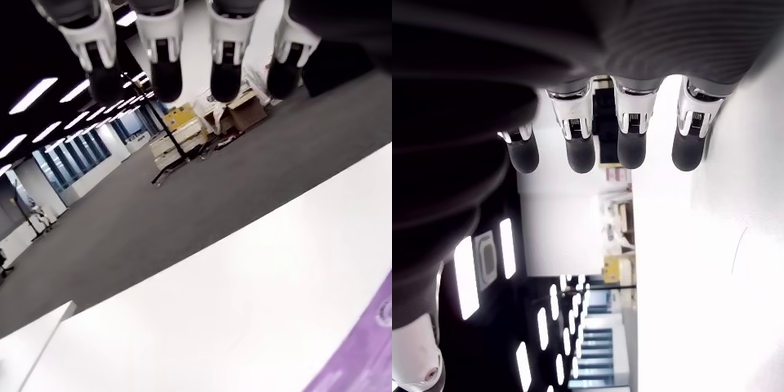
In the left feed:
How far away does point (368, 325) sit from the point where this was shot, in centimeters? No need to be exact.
12 cm.
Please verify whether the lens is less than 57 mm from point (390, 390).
No.
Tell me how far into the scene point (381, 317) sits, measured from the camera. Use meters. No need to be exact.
0.12 m.
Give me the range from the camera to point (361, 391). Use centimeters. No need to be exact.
9 cm.
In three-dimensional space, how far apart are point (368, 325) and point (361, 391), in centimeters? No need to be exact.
3 cm.
